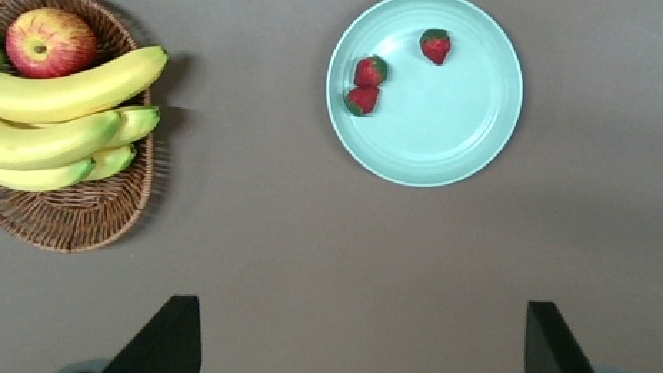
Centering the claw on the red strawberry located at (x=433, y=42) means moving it 4.4 cm to the right and 10.8 cm up.
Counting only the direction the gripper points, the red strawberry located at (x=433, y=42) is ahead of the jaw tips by 39.3 cm.
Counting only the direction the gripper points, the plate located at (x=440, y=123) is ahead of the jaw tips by 42.3 cm.
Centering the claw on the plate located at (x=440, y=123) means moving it 5.3 cm to the right and 2.5 cm up.
